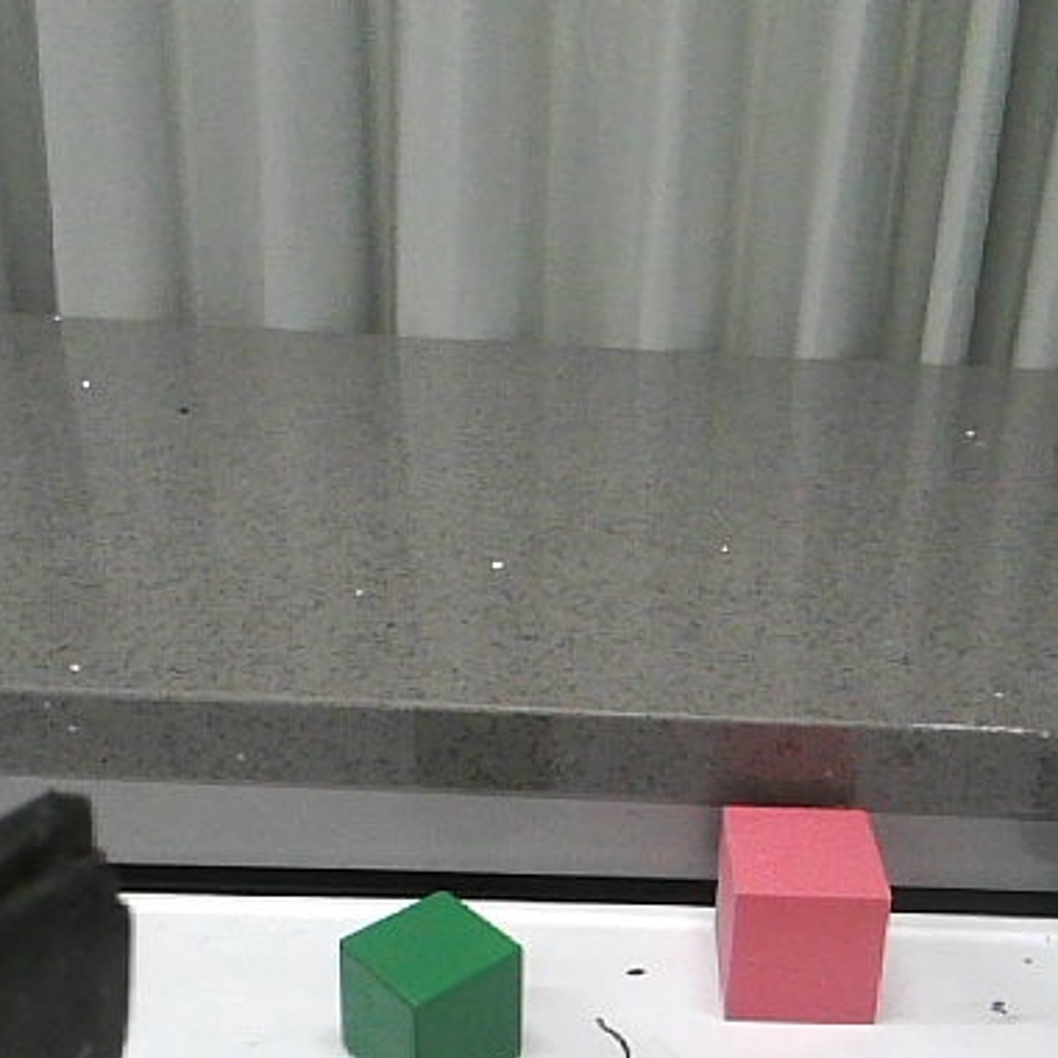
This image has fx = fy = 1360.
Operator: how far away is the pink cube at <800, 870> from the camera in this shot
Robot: 52.3 cm
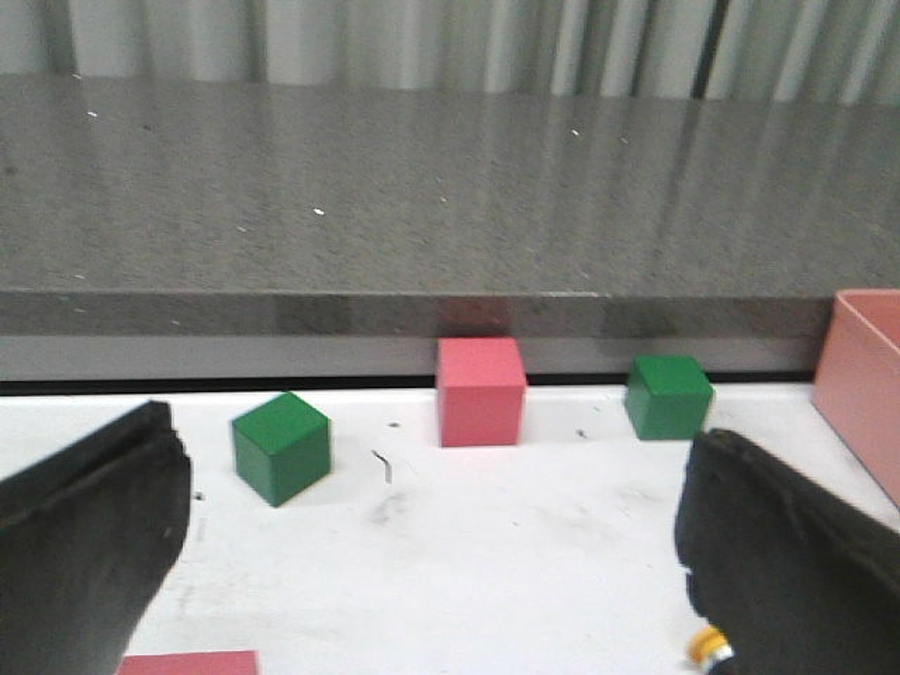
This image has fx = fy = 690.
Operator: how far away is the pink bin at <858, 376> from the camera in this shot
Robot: 51.4 cm
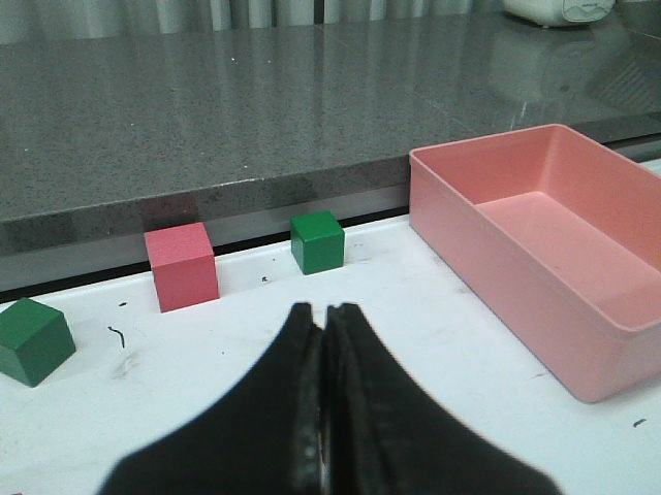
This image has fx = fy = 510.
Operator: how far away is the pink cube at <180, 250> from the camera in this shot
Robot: 50.3 cm
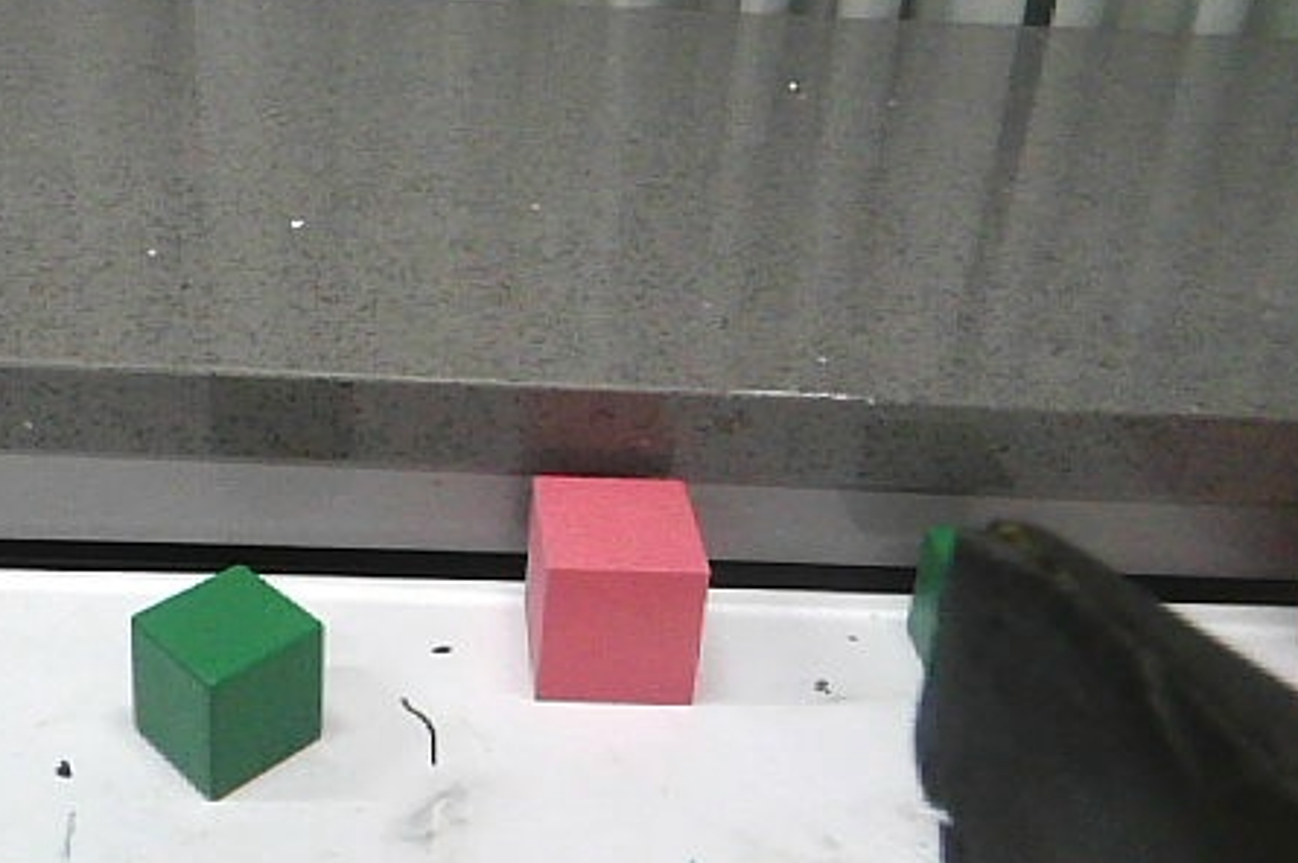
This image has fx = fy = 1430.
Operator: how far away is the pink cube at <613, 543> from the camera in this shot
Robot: 52.2 cm
